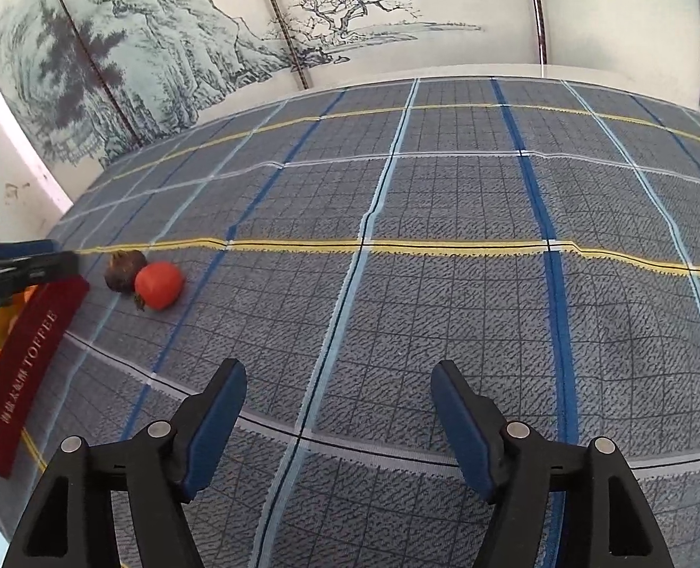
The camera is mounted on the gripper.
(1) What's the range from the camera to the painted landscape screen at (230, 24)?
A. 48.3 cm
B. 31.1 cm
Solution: A. 48.3 cm
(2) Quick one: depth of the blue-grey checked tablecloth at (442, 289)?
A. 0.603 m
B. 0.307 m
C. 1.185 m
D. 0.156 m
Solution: D. 0.156 m
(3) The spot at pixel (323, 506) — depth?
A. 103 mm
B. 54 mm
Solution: A. 103 mm
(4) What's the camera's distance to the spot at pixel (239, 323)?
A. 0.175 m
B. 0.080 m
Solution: A. 0.175 m
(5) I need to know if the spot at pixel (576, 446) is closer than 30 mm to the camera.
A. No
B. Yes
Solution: A. No
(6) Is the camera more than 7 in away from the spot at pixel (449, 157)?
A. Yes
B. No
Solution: A. Yes
